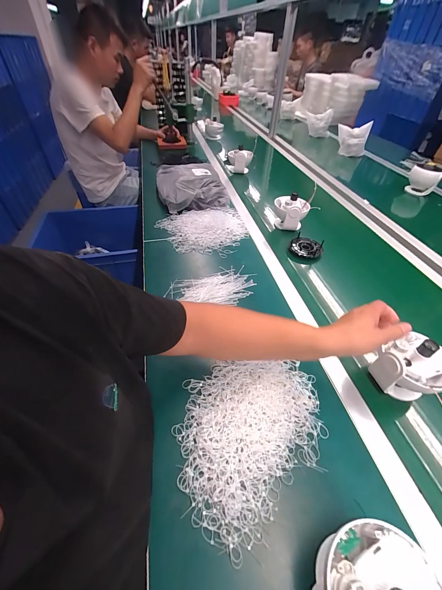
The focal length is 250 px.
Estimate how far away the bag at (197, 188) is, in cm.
100.9
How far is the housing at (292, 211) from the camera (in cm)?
86.3
